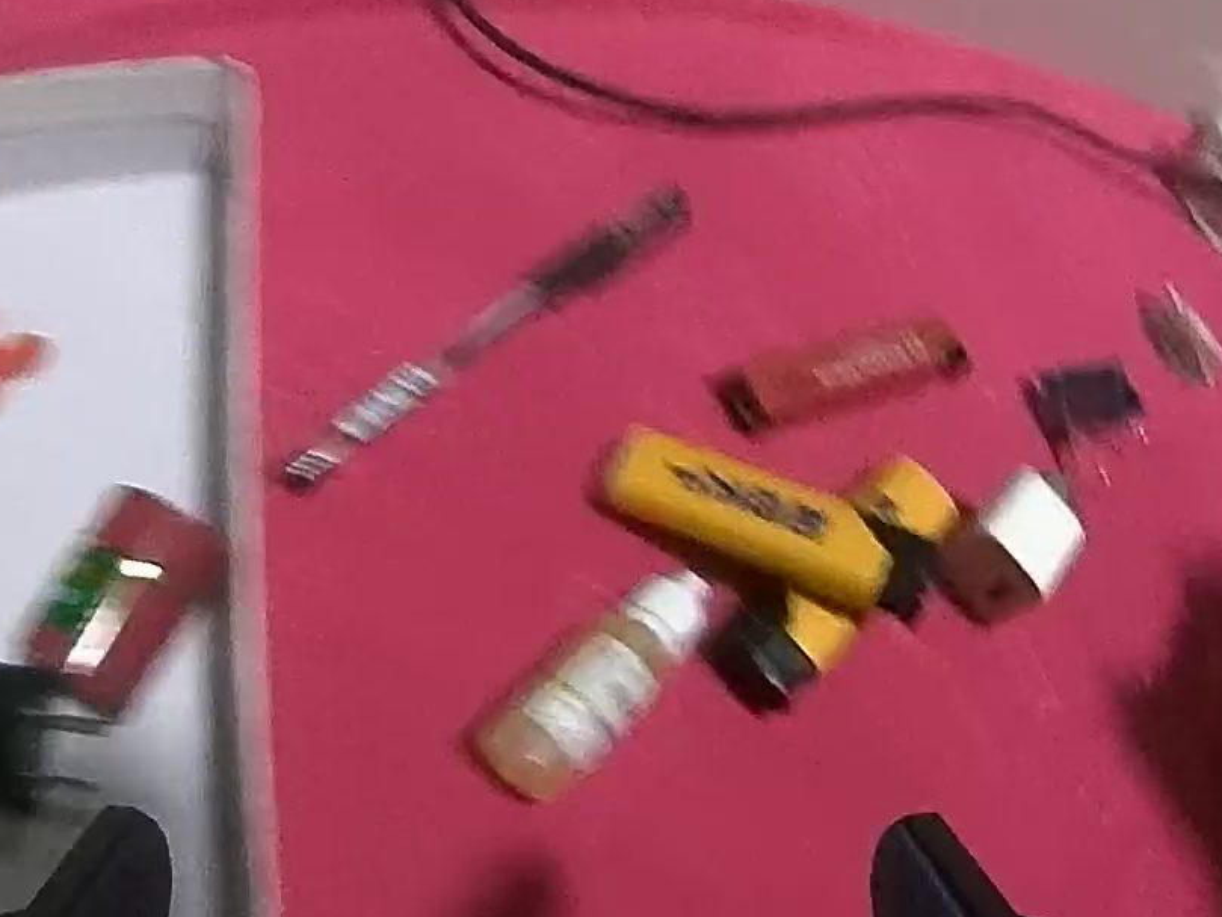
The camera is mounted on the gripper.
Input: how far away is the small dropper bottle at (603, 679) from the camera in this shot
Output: 190 millimetres
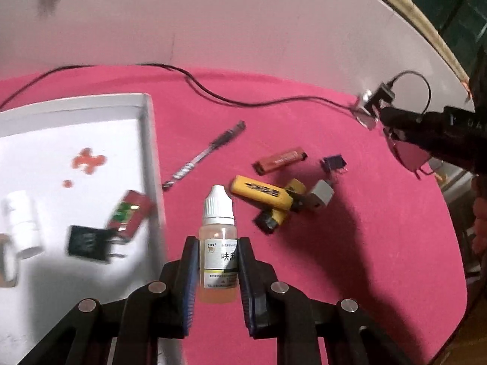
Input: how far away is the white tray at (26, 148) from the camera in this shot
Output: 220 millimetres
